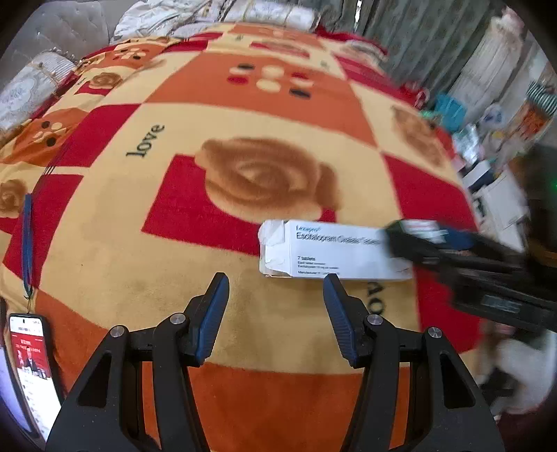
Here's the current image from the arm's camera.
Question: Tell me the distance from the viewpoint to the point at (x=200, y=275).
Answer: 14.0 centimeters

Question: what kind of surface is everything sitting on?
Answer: a patterned, multicolored cloth

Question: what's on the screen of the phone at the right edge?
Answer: the phone is at the left edge, not the right

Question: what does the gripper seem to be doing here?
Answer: it seems to be reaching in to pick up a small white box.

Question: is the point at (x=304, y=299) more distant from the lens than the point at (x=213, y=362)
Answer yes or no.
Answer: yes

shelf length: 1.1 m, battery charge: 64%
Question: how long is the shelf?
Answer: 1.1 m

